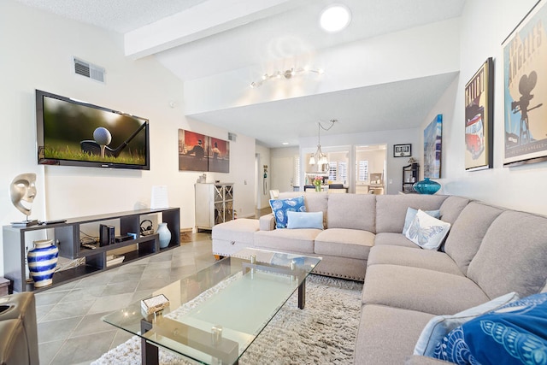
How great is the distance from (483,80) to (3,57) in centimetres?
440

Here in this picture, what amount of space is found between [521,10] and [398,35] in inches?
59.5

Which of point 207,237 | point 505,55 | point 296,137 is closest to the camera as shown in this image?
point 505,55

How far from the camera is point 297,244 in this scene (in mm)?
2416

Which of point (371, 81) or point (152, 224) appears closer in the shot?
point (371, 81)

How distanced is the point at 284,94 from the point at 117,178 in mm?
2719

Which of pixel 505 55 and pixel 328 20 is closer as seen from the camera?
pixel 505 55

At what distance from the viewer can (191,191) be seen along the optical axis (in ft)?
14.8

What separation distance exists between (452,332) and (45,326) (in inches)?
95.7

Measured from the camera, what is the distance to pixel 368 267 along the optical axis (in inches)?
62.9

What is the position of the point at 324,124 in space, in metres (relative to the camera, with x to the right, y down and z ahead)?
(1.16, -1.32, 5.07)

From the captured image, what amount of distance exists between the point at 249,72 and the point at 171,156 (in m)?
2.02

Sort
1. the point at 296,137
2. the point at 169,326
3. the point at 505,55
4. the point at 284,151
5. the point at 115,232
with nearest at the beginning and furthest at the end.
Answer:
the point at 169,326
the point at 505,55
the point at 115,232
the point at 296,137
the point at 284,151

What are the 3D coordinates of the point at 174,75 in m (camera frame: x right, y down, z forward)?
(-1.79, -1.93, 4.03)

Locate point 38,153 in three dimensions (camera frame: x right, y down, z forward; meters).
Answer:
(-2.45, -0.30, 2.31)

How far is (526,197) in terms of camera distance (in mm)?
1392

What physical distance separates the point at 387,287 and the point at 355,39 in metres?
3.03

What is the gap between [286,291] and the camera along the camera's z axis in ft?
4.95

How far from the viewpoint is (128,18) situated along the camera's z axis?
2.78m

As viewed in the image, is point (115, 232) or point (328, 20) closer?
point (328, 20)

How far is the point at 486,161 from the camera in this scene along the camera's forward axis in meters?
1.83

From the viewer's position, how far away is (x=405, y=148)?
5.46 m

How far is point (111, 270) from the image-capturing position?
104 inches
